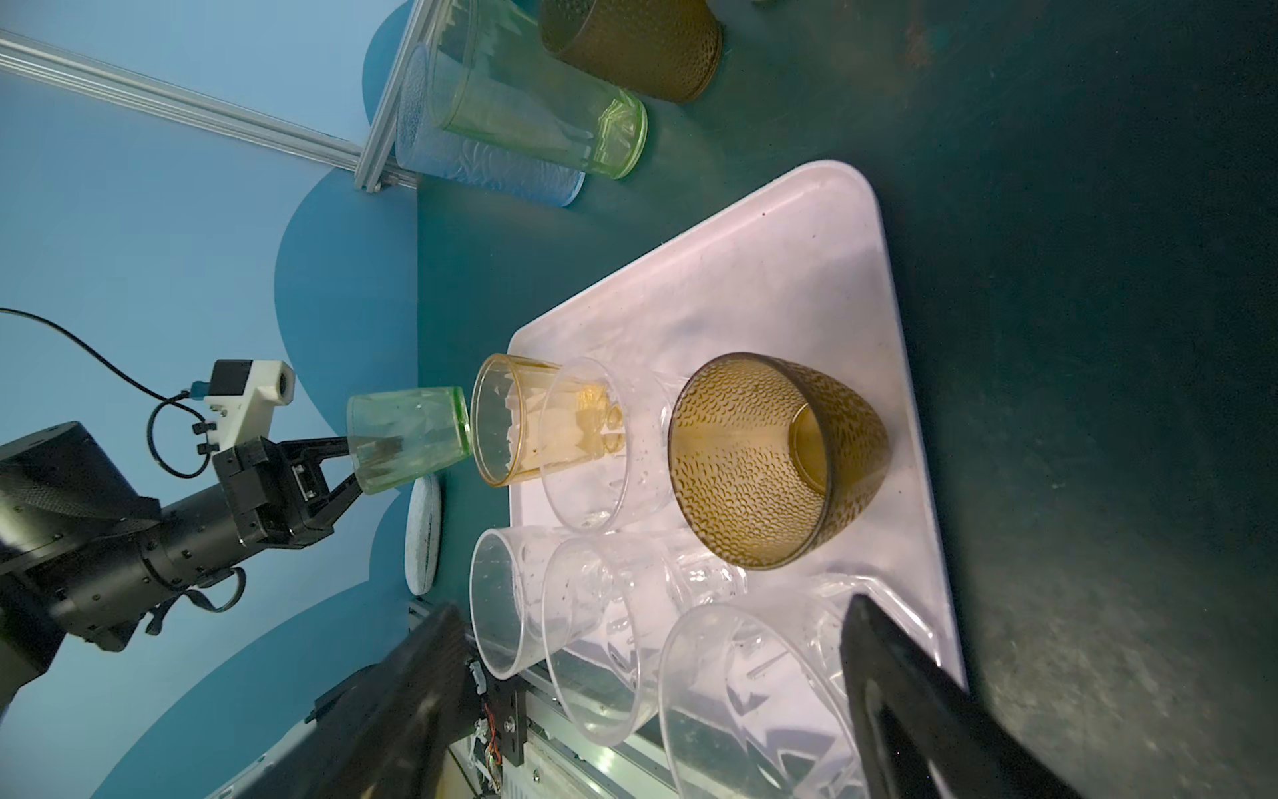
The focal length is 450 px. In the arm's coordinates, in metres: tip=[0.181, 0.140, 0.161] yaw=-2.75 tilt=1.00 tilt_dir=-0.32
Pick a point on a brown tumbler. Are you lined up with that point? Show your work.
Brown tumbler: at (649, 45)
Going straight down, the gripper lands at: (823, 550)
Error right in the picture ~ -0.099 m
Error up in the picture ~ 0.238 m
Picture right, in the arm's axes = (cos(yaw), sin(yaw)) = (cos(-2.75), sin(-2.75)) = (-0.924, -0.382)
Picture up, in the arm's axes = (-sin(yaw), cos(yaw)) = (0.382, -0.924)
Move = error right * picture right + error up * picture up = -0.099 * (-0.924, -0.382) + 0.238 * (0.382, -0.924) = (0.182, -0.182) m
Goal = tip + move = (0.181, 0.140) + (0.182, -0.182) = (0.363, -0.042) m
Distance to move = sqrt(0.182**2 + (-0.182)**2) = 0.257 m
Lined up (within 0.02 m)? 0.257 >= 0.02, so no
